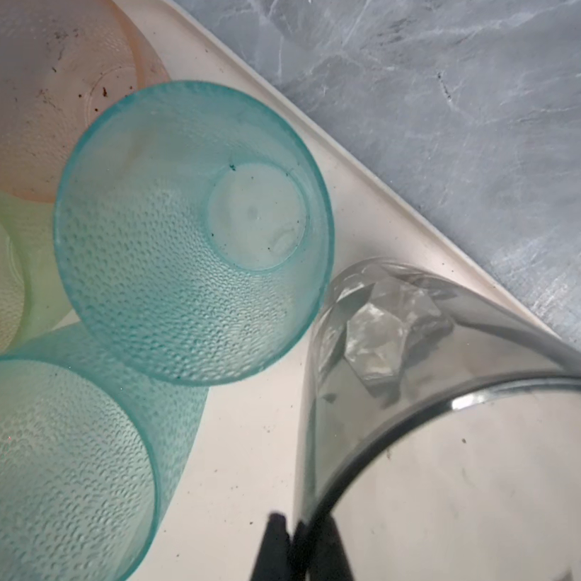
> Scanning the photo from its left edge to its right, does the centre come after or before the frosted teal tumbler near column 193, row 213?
after
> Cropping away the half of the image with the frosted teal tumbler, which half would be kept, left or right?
right
